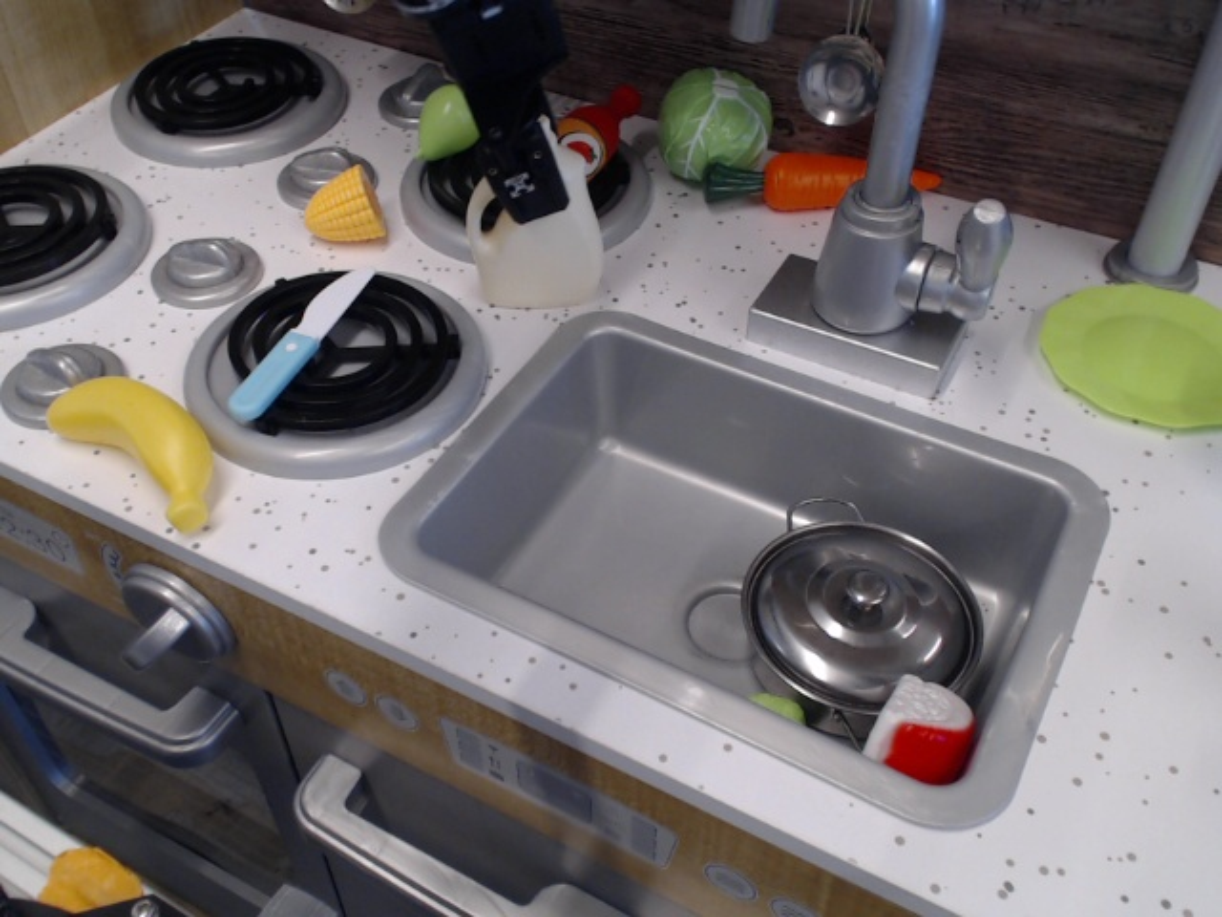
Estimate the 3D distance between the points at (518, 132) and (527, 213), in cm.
4.9
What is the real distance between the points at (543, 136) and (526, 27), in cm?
4.3
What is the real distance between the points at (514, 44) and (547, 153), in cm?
4.4
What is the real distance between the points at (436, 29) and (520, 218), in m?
0.09
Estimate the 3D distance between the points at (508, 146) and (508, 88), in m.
0.03
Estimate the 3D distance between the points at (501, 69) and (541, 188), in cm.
5.5
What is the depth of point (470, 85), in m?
0.47
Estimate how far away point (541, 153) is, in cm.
47.8
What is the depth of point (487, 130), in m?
0.46
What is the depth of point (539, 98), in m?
0.54
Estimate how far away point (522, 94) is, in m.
0.47
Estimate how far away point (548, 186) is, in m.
0.51
